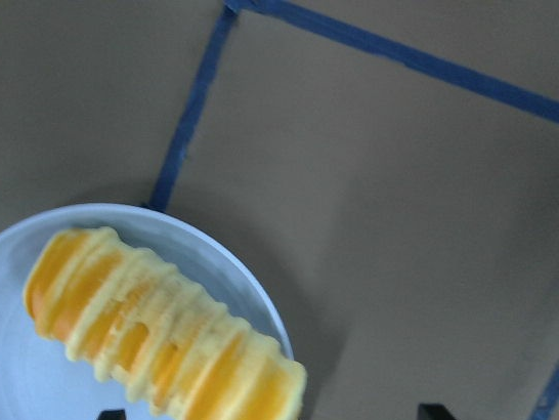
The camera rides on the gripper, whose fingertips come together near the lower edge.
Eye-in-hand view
**Question:** Check: the plate seen at (16, 409) lies to the left of the end effector? Yes or no?
**Answer:** yes

**Question:** Determine the axial distance between the fingertips and the plate seen at (16, 409).
**Answer:** 11.2 centimeters

